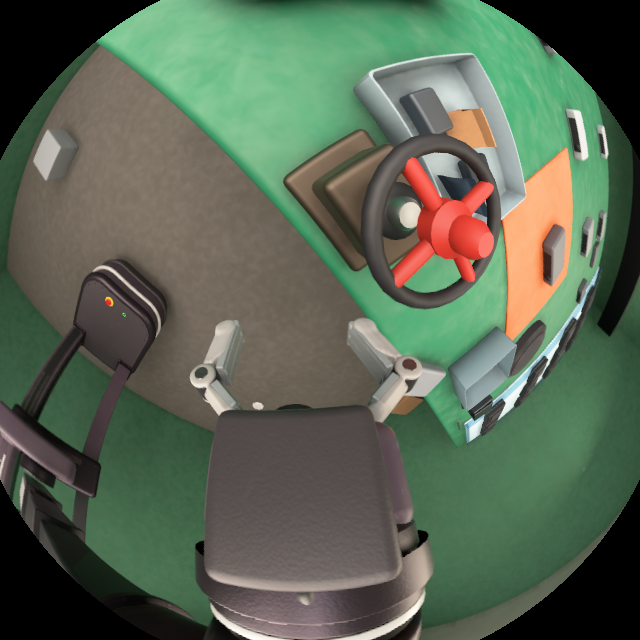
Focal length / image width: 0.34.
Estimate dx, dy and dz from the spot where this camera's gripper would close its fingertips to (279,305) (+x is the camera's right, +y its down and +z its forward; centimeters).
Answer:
(-20.7, -8.2, 102.5)

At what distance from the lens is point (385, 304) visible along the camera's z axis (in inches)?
11.34

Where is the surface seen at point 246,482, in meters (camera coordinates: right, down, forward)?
(-0.012, 0.026, 0.027)

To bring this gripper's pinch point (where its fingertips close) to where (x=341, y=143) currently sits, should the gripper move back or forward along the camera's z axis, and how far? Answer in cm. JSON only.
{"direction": "forward", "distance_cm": 3.0}

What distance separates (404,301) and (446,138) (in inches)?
3.44

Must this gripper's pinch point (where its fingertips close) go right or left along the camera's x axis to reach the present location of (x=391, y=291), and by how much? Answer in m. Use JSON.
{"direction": "right", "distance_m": 0.046}

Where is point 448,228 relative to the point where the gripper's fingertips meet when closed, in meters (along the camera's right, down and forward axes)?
(0.069, -0.046, -0.039)

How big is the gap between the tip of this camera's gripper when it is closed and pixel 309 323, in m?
1.14

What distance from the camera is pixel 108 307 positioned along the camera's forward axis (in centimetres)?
63.1

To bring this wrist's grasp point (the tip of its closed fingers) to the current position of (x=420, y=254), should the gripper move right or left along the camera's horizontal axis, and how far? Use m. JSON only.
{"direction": "right", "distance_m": 0.060}

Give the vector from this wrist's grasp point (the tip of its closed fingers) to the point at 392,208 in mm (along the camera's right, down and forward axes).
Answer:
(57, -76, 1)

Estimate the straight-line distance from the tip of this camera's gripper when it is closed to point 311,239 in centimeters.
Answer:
13.5

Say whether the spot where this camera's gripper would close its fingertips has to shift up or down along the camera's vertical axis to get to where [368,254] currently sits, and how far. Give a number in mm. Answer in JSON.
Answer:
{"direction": "up", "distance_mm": 33}

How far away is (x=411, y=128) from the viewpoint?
0.15m

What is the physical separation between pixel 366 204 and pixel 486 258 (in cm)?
9.1

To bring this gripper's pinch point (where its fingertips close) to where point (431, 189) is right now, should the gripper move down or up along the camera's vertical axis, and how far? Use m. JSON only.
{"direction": "up", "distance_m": 0.062}

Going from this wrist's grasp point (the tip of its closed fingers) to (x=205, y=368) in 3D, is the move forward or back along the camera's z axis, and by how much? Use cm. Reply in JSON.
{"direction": "back", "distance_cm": 3.5}

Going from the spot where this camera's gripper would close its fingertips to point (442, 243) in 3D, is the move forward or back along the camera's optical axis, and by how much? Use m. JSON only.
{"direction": "back", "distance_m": 0.033}

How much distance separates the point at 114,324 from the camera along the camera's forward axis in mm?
682

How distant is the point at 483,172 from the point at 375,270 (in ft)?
0.28
